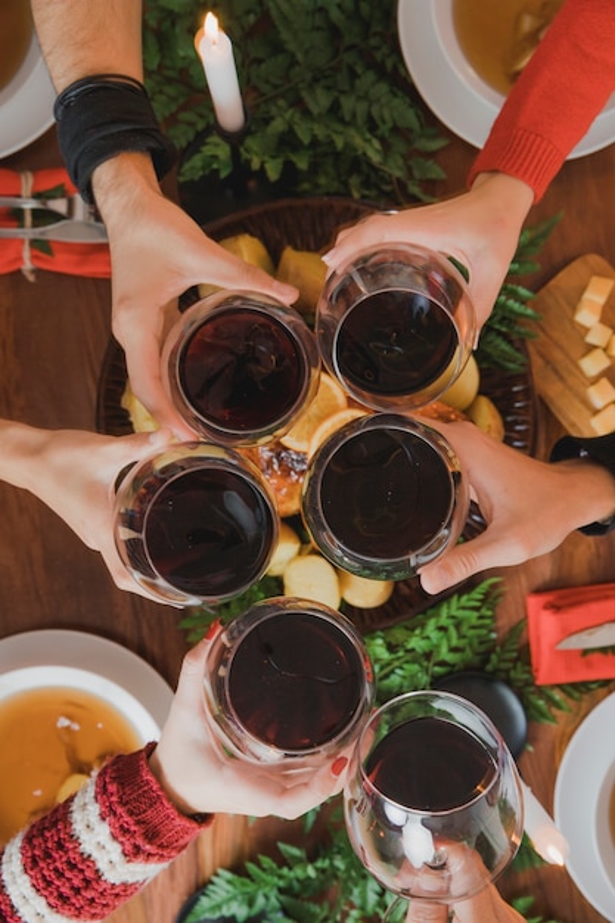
The black wristband at 108,127 is how far from the camera? Tell me briefly. Answer: Estimated at 34.8 in.
Can I get the width of the wine glass at 432,798? Tell me briefly. Answer: Looks like 4.0 in.
If I'm looking through this camera, how far away is the potato at 245,254? Tell me briefly. Answer: Its depth is about 36.3 in.
Width of the potato at 245,254 greater than 3 in? True or false? Answer: false
What's the minimum gripper opening that fits around the black wristband at 108,127? Tell me briefly. Answer: Something like 3.0 in.
how wide is the candle holder at 232,185, more than 6 in? True or false? Answer: false
